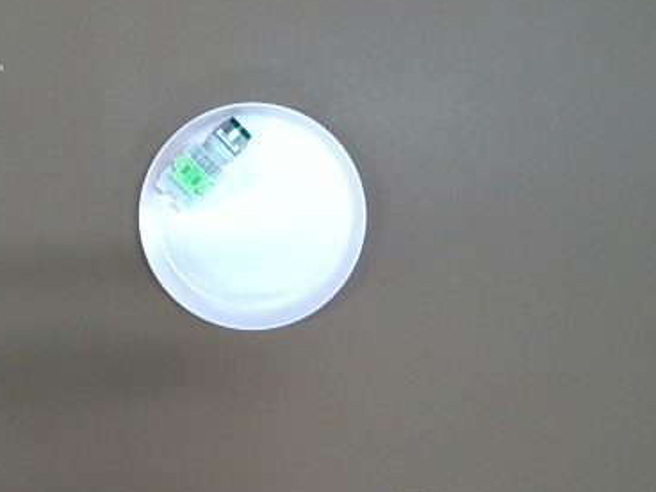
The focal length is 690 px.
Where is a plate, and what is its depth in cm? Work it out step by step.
Position in the image: (266, 248)
Edge pixels: (139, 216), (366, 216)
Apparent size = 366 - 139 = 227 px
Real size ≈ 18.5 cm
Distance from the camera = focal length * real size / apparent size = 690 * 18.5 / 227 = 56.2 cm
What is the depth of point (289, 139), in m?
0.563
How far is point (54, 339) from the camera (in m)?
0.595
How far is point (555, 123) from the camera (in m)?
0.562
